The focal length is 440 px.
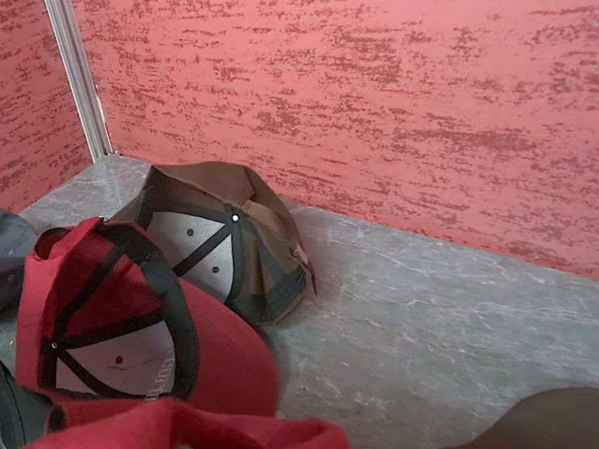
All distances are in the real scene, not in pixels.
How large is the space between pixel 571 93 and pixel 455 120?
9.0 cm

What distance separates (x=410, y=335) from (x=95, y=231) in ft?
1.062

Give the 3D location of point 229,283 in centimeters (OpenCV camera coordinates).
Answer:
(-8.6, 6.6, 53.1)

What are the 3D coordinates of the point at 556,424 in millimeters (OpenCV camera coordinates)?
(178, 138, 396)

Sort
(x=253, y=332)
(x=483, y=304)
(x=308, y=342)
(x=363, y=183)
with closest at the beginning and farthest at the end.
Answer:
(x=253, y=332) → (x=308, y=342) → (x=483, y=304) → (x=363, y=183)

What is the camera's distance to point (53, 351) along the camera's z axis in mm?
395

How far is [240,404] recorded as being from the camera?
0.393 meters

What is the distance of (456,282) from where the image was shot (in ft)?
1.761

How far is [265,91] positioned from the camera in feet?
2.008

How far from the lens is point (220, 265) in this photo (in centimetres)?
54.9

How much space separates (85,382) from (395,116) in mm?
428

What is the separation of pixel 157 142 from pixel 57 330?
0.448 m

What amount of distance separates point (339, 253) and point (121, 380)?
0.296 meters

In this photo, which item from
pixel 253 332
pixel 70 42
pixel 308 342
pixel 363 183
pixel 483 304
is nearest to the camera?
pixel 253 332

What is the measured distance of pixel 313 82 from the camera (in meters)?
0.570

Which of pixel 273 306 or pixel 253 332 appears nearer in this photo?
pixel 253 332

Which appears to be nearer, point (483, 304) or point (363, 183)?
point (483, 304)

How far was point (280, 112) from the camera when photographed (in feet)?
2.027

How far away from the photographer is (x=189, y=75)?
26.06 inches

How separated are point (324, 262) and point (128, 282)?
0.778 ft

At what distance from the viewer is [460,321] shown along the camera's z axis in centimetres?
49.6

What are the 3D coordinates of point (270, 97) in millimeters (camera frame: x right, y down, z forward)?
(-43, -161, 615)

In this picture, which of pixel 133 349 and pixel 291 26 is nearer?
pixel 133 349
